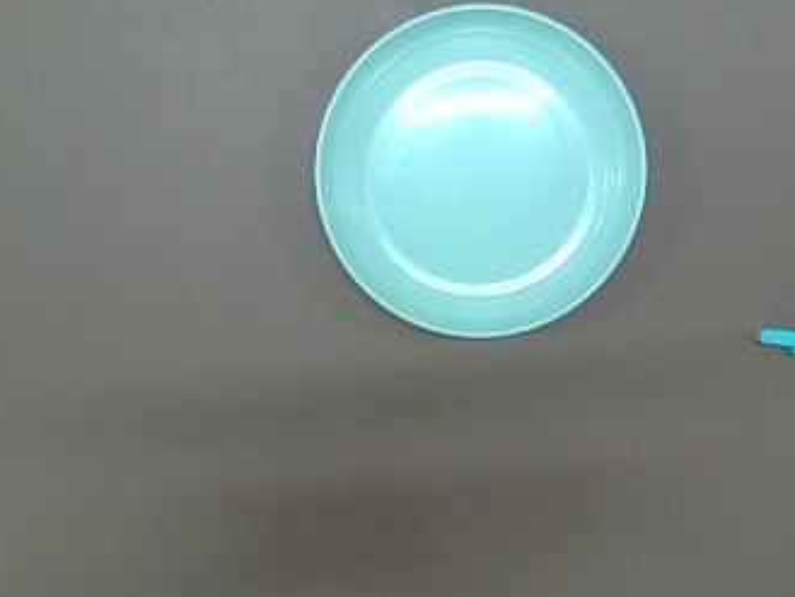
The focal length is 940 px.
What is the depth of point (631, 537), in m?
0.611
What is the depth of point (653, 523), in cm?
61.0
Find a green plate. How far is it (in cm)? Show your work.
Position in the image: (477, 170)
Edge pixels: (315, 172), (648, 172)
Size in the image = 648 - 315 = 333 px
Physical size ~ 19.9 cm
Distance from the camera = focal length * physical size / size in the image = 940 * 19.9 / 333 = 56.2 cm
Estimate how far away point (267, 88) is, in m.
0.571
